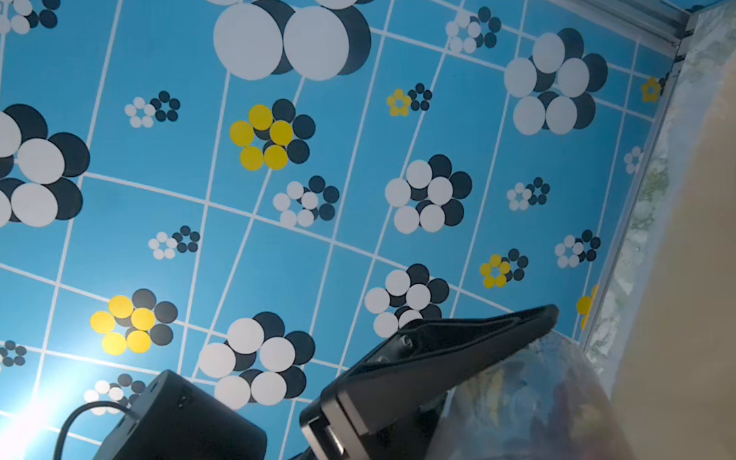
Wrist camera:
How far back from the lens is the point at (x=587, y=218)? In centimeters, please.

The depth is 64.3 cm.

Am I right that the point at (x=147, y=416) is closer to the camera than the point at (x=548, y=17), or not? Write 1 for yes and 0 for no.

1

Is the point at (x=358, y=30) in excess of 25 cm from the lens? Write 1 for yes and 0 for no.

1

Depth estimate for the point at (x=505, y=239), please. In centimeters, please.

Somewhere near 63.5 cm.

